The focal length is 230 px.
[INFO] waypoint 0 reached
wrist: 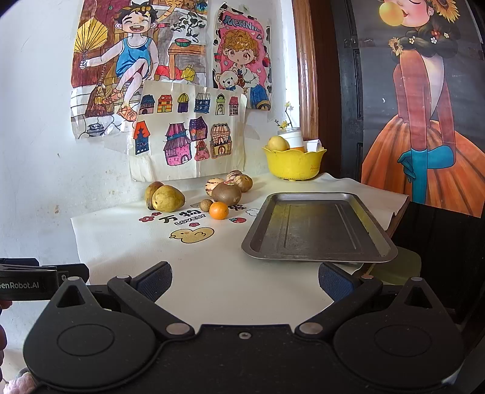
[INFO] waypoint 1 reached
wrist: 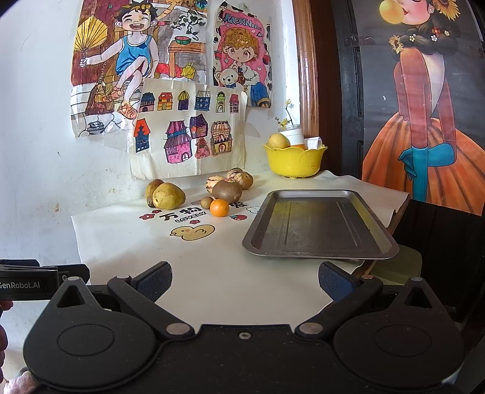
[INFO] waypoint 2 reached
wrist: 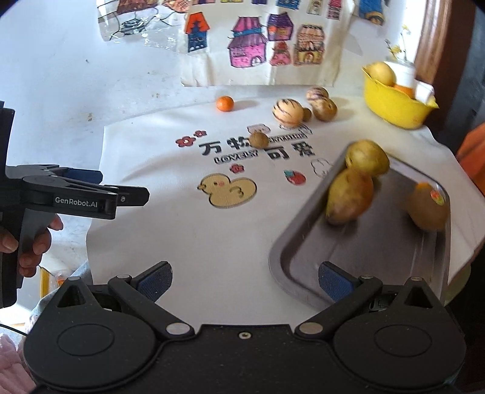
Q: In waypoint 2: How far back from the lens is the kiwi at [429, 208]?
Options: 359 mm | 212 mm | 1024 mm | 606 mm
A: 212 mm
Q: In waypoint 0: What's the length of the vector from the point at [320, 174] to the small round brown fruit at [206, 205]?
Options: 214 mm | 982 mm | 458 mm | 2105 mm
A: 458 mm
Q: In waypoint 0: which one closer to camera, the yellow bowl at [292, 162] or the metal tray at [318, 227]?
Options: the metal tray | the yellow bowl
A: the metal tray
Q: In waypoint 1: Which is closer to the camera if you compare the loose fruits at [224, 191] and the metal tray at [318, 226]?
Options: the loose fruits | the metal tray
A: the metal tray
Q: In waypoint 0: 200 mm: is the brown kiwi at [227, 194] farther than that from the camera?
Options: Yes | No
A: Yes
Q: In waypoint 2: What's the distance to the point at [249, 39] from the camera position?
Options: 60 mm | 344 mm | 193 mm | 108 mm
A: 344 mm
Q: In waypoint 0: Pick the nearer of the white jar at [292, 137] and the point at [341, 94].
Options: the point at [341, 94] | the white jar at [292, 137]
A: the white jar at [292, 137]
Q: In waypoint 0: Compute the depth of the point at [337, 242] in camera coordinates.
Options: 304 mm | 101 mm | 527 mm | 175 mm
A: 304 mm
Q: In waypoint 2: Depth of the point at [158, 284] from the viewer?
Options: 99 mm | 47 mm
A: 99 mm
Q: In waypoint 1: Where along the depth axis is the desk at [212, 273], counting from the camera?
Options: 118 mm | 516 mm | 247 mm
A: 247 mm
